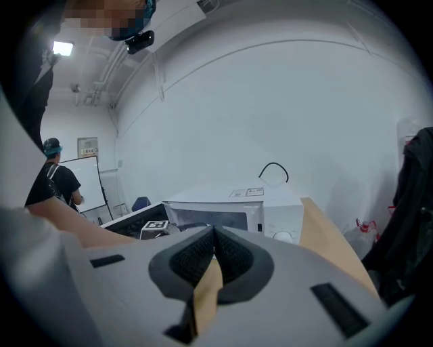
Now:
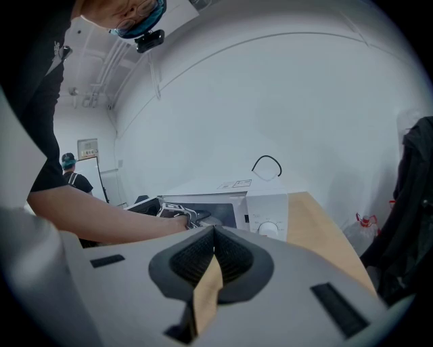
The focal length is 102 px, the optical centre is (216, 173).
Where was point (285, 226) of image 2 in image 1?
[298, 234]
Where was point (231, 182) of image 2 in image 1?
[241, 190]
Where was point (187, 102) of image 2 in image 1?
[191, 105]
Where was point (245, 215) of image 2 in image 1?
[259, 224]
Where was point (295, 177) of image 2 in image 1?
[298, 183]
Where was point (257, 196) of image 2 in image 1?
[274, 206]
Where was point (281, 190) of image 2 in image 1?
[296, 201]
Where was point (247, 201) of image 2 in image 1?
[264, 211]
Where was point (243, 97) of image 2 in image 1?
[249, 102]
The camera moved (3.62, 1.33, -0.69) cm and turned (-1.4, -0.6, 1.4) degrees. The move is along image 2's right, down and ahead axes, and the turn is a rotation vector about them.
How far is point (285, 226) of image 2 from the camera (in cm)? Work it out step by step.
Same point in image 1: (298, 234)
Lens distortion: too large to triangulate
Depth ≈ 16.2 cm
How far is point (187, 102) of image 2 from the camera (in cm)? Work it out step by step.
Same point in image 1: (191, 105)
Lens distortion: too large to triangulate
Depth ≈ 81.4 cm
